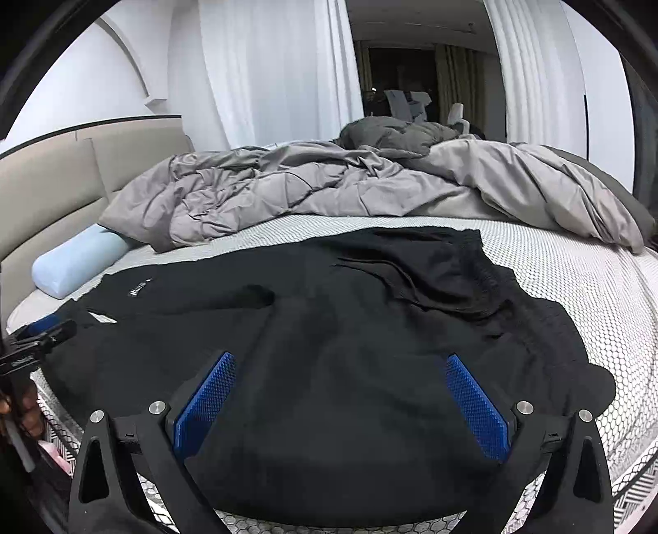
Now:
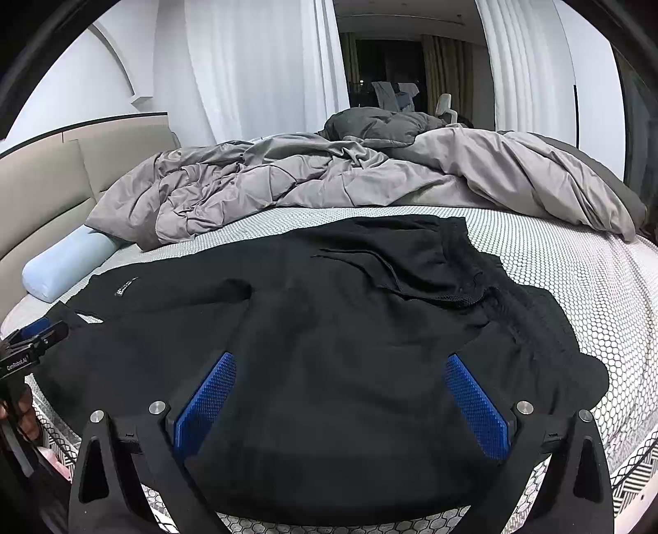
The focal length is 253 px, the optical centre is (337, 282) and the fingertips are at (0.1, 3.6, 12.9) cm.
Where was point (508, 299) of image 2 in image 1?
[523, 311]
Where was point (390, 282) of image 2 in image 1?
[409, 293]
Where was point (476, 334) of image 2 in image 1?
[491, 344]
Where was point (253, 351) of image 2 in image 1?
[275, 357]
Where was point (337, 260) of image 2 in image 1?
[357, 270]
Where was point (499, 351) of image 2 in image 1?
[515, 361]
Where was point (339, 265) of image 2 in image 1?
[359, 275]
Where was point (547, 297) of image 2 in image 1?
[559, 309]
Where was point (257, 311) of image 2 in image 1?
[279, 317]
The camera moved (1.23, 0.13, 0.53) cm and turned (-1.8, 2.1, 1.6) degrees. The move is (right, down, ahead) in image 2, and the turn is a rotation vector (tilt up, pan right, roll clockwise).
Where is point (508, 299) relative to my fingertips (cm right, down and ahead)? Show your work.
Match in image 1: (523, 311)
Lens distortion: too large to triangulate
Depth by eye ~ 19.9 cm
Right of the camera ~ 16.2 cm
Down from the camera ~ 1.6 cm
From the fingertips = (right, down, depth) - fingertips = (16.2, 1.6, 19.9) - (0.1, 3.6, 12.9) = (16.1, -2.0, 7.0) cm
Is that point where the fingertips would close? no
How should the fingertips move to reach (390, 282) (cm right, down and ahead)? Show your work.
Match in image 1: (409, 293)
Lens distortion: small
With the camera's turn undone = (409, 293) rotated by (1.8, -2.1, -1.6) degrees = (399, 283)
Disparity in x = 399 - 390 = 9 px, too small to triangulate
Depth by eye ~ 28.7 cm
Right of the camera = (x - centre x) * depth / focal length = (390 - 337) * 28.7 / 253 = 6.0 cm
Down from the camera = (y - centre y) * depth / focal length = (282 - 282) * 28.7 / 253 = 0.0 cm
From the fingertips = (right, down, depth) - fingertips = (6.0, 0.0, 28.7) - (0.1, 3.6, 12.9) = (5.9, -3.6, 15.8) cm
Is that point where the fingertips would close? no
